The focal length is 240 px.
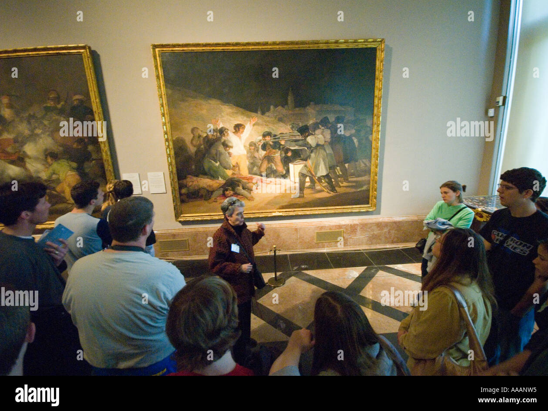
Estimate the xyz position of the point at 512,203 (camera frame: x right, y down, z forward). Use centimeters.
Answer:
(221, -2, 224)

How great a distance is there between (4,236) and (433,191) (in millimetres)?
6660

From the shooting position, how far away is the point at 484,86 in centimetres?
495

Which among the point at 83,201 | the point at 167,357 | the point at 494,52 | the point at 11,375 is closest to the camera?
the point at 11,375

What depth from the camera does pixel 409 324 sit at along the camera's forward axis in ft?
6.30

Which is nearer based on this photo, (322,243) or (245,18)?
(245,18)

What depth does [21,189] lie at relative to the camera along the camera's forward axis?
1.90m

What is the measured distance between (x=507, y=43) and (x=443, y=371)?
6.14 meters

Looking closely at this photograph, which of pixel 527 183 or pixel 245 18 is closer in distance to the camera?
pixel 527 183

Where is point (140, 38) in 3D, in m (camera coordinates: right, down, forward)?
(-2.43, -3.04, 4.47)

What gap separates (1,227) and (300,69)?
691cm

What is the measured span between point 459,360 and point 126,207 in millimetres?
2396

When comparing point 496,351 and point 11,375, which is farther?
point 496,351

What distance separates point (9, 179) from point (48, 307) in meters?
4.75

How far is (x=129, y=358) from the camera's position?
4.86ft

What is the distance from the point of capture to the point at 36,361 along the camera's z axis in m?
1.67

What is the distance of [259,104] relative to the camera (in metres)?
4.75

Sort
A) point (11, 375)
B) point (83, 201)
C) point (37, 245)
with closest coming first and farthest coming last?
point (11, 375)
point (37, 245)
point (83, 201)

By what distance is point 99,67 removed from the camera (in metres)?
4.55

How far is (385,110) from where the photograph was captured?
502 centimetres

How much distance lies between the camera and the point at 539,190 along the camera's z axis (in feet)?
7.13

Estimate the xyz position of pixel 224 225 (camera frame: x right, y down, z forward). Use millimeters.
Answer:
(-538, 214, 2627)
